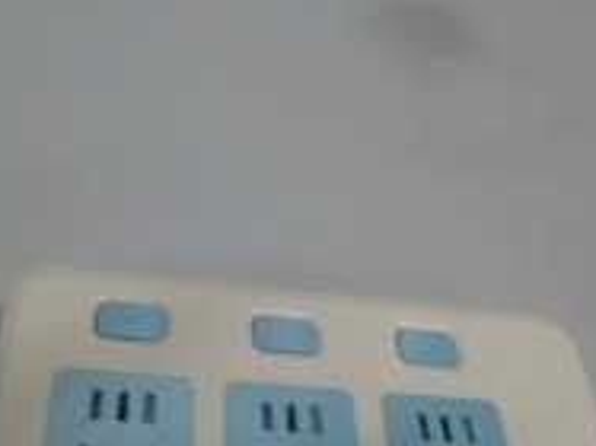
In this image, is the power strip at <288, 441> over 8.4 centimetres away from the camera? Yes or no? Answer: yes
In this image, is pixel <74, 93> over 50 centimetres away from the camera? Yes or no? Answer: no
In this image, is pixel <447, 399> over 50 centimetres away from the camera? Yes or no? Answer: no
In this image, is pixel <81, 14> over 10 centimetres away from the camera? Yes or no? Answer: yes
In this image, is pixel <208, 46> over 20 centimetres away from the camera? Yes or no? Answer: yes
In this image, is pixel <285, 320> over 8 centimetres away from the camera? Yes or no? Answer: yes
